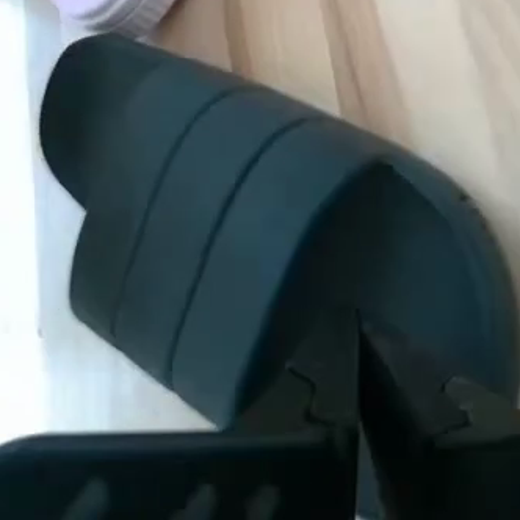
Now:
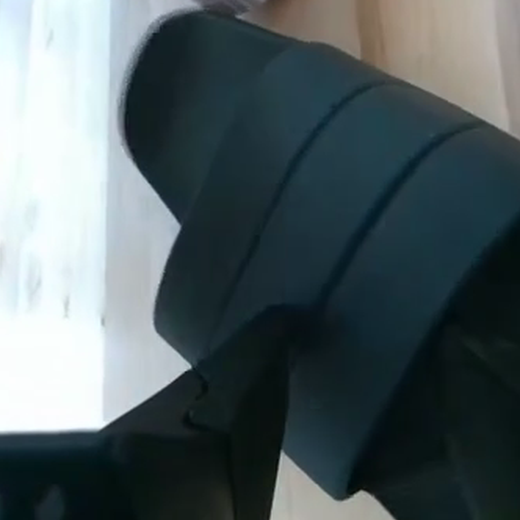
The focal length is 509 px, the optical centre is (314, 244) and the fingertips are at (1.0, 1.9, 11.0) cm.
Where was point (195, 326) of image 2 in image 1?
[101, 305]
